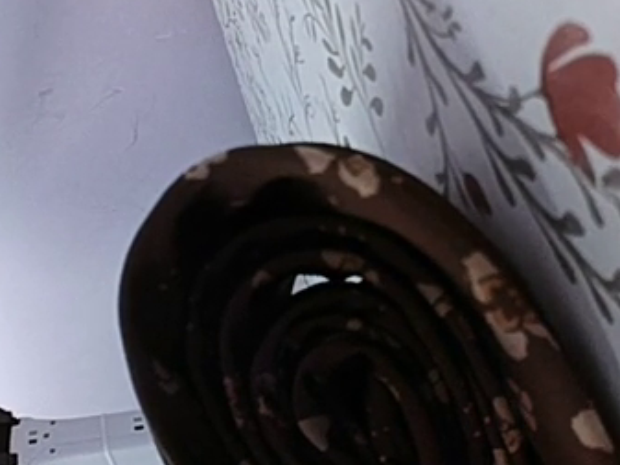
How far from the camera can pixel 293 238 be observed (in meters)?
0.079

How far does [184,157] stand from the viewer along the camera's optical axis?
694mm

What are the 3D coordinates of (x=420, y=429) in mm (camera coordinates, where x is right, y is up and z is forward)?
(13, -24, 72)

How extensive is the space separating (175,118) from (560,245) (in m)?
0.654

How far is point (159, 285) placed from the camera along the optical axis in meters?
0.080

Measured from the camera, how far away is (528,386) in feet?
0.188

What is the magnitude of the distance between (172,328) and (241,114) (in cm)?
62.5

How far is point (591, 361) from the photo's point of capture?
56 millimetres

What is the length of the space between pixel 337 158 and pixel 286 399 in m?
0.033

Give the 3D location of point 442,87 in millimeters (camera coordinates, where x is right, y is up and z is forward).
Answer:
(15, 17, 71)

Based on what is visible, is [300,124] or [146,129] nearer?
[300,124]

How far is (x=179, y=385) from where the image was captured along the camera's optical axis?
3.16 inches

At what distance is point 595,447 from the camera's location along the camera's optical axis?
0.053 m

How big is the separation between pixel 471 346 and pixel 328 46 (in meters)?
0.080

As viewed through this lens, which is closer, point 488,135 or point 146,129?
point 488,135

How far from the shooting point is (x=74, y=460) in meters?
0.533

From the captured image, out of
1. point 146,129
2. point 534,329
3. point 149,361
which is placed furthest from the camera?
point 146,129

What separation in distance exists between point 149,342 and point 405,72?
0.049 metres

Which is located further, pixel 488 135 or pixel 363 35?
pixel 363 35

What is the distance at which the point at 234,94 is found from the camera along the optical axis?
674 mm

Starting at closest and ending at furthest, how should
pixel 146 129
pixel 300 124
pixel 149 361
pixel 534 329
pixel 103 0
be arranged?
pixel 534 329, pixel 149 361, pixel 300 124, pixel 103 0, pixel 146 129

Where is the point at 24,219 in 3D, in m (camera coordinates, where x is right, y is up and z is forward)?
(-0.330, 0.015, 0.676)

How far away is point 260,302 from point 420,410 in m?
0.025
